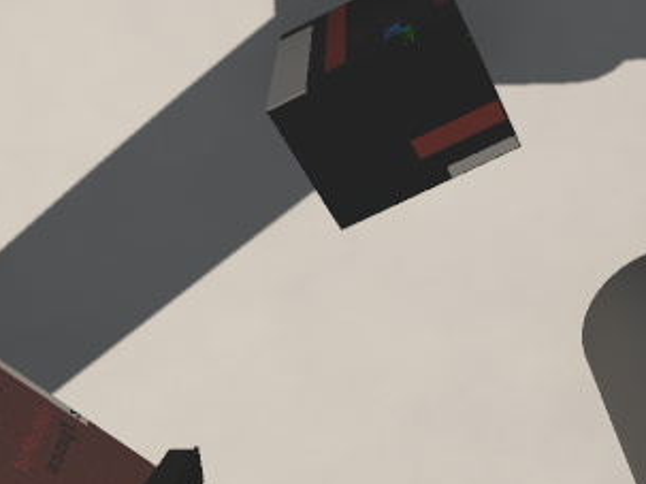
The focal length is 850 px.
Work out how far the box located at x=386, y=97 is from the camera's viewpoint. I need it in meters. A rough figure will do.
0.25 m.
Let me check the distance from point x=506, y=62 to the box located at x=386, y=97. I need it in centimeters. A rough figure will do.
9 cm.
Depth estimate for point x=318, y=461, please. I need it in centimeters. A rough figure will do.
43 cm.
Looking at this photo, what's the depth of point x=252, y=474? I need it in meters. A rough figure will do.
0.43 m.
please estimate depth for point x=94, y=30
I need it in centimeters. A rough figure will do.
32 cm.
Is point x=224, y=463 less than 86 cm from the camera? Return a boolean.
True
